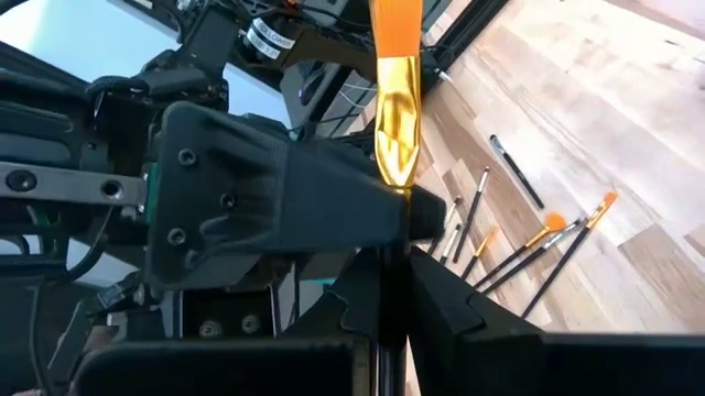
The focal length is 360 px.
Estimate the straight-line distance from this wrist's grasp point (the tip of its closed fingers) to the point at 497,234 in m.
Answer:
0.377

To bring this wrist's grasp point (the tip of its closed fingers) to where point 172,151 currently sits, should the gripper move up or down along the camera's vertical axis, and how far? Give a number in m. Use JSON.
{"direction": "up", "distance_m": 0.032}

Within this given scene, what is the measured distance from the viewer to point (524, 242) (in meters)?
0.413

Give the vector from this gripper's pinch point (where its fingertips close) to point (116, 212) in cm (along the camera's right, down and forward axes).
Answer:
(-9.2, -1.3, 0.9)

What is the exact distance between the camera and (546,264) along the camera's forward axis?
381 mm

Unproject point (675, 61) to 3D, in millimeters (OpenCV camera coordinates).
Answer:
(319, -138, 357)

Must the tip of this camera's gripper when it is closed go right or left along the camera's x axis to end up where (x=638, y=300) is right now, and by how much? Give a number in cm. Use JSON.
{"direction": "right", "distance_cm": 22.9}

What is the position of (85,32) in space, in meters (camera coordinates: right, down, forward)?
(-2.415, -1.453, 3.096)

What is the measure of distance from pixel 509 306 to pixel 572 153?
19.0cm

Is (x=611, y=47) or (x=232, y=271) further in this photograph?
(x=611, y=47)

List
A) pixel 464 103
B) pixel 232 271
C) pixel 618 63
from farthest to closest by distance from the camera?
pixel 464 103
pixel 618 63
pixel 232 271

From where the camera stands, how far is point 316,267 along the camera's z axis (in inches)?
5.80

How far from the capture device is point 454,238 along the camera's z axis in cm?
50.3

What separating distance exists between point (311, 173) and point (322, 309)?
44mm

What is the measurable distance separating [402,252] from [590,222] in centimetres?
35.1

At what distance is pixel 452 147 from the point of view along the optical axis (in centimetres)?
58.9

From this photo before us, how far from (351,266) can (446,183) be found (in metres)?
0.497

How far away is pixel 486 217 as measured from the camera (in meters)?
0.474

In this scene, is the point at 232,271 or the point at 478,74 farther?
the point at 478,74

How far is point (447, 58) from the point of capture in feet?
2.261

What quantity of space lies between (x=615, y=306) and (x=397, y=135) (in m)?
0.333

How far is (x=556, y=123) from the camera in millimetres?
441

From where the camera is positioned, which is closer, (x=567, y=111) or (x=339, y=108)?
(x=567, y=111)

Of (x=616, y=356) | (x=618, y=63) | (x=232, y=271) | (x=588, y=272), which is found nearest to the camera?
(x=616, y=356)

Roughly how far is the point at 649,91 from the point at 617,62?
6.3cm

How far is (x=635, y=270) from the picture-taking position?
314mm

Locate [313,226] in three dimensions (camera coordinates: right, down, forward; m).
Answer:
(-0.013, 0.008, 0.099)
